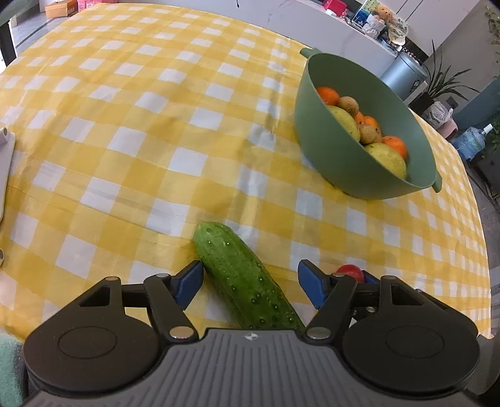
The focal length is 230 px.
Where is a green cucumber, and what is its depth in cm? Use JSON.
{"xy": [246, 278], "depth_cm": 13.9}
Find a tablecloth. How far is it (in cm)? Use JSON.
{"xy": [140, 125], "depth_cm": 19.6}
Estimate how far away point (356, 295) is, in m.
0.090
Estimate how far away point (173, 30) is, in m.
0.286
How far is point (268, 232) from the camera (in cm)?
19.8
